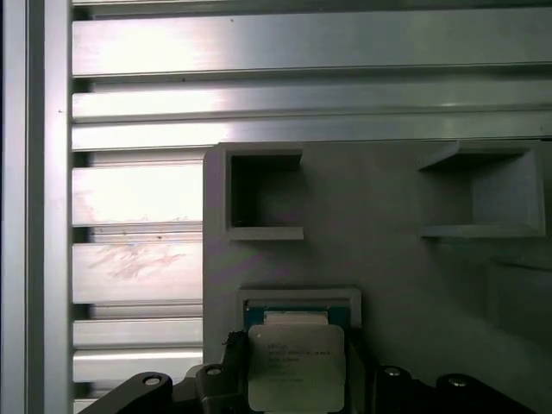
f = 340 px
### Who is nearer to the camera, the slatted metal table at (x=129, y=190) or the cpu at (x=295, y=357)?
The cpu.

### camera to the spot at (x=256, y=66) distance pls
18.2 cm.

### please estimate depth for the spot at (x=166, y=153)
18.2 cm.

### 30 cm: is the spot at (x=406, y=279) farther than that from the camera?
No.

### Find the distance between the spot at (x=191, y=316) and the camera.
17.7 cm.

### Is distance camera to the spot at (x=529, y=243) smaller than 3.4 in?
No.

